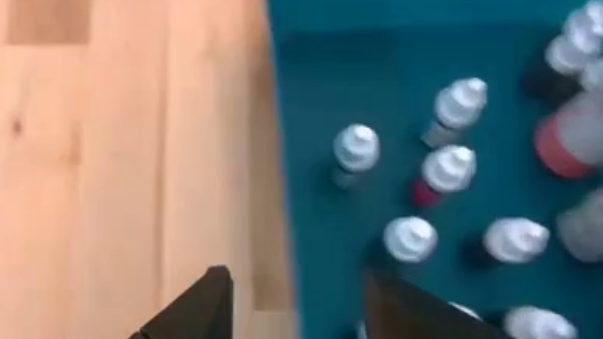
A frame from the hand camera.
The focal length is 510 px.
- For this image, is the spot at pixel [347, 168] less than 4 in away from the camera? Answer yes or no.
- No
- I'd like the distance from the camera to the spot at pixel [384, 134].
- 272 mm
